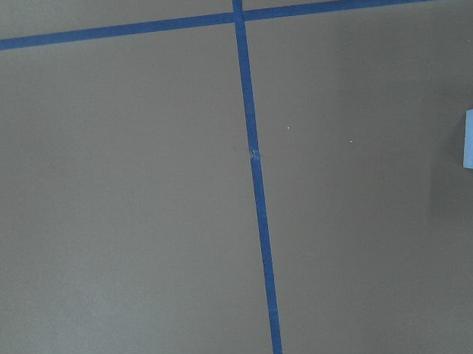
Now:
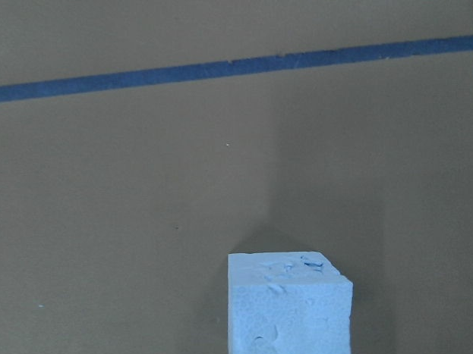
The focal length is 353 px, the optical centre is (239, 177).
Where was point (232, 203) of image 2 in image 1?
[466, 80]
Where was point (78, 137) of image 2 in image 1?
[373, 36]
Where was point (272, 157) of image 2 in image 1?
out of view
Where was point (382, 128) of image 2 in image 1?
out of view
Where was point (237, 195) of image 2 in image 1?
[469, 75]
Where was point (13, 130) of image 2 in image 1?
[333, 31]
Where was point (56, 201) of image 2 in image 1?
[358, 77]
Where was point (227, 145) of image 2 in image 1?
[465, 42]
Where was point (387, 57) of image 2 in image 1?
out of view
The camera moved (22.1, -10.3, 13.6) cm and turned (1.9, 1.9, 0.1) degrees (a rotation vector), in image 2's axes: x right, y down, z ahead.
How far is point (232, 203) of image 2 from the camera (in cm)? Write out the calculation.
Same point in image 1: (466, 80)
Lens distortion: small
With the camera's turn undone = (466, 80) rotated by (-1.9, -1.9, -0.1) degrees = (448, 94)
Parallax in x = 448 - 232 = 216 px
Pixels from centre = 448 - 239 = 209 px
Depth = (focal length × move right - pixels from centre × move ahead) / parallax = (353 × 22.1 - 209 × 13.6) / 216 = (7801.3 - 2842.4) / 216 = 4958.9 / 216 = 23.0 cm
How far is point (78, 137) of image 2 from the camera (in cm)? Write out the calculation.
Same point in image 1: (373, 36)
Lens distortion: small
With the camera's turn undone = (373, 36) rotated by (-1.9, -1.9, -0.1) degrees = (358, 51)
Parallax in x = 358 - 78 = 280 px
Pixels from centre = 358 - 239 = 119 px
Depth = (focal length × move right - pixels from centre × move ahead) / parallax = (353 × 22.1 - 119 × 13.6) / 280 = (7801.3 - 1618.4) / 280 = 6182.9 / 280 = 22.1 cm
